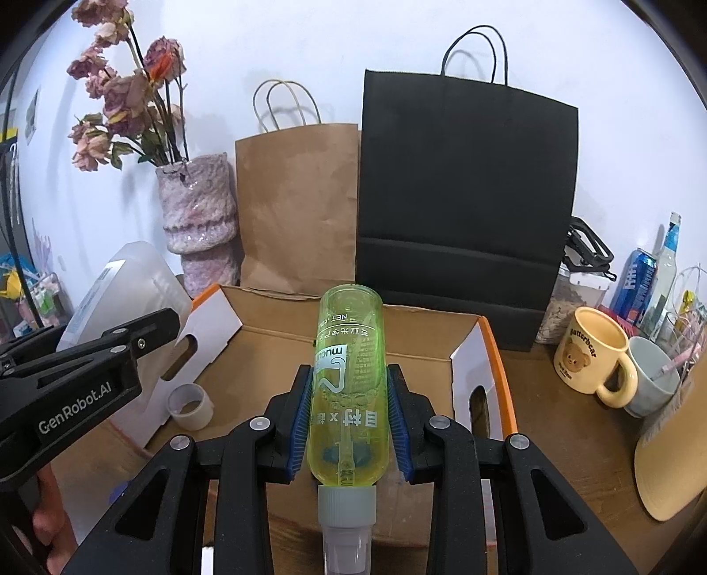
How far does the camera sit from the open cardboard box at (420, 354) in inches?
The open cardboard box at (420, 354) lies at roughly 12.0in from the camera.
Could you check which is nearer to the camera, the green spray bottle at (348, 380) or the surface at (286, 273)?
Between the green spray bottle at (348, 380) and the surface at (286, 273), the lens is nearest to the green spray bottle at (348, 380).
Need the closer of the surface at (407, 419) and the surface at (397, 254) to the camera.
Of the two, the surface at (407, 419) and the surface at (397, 254), the one nearest the camera is the surface at (407, 419).
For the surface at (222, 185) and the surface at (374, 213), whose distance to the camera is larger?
Looking at the surface at (222, 185) and the surface at (374, 213), the one further back is the surface at (222, 185).
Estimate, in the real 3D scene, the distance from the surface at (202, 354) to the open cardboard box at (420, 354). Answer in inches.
Between the surface at (202, 354) and the open cardboard box at (420, 354), the distance is 10.0in.
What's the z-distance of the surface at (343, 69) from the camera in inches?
The surface at (343, 69) appears at a camera distance of 11.3in.
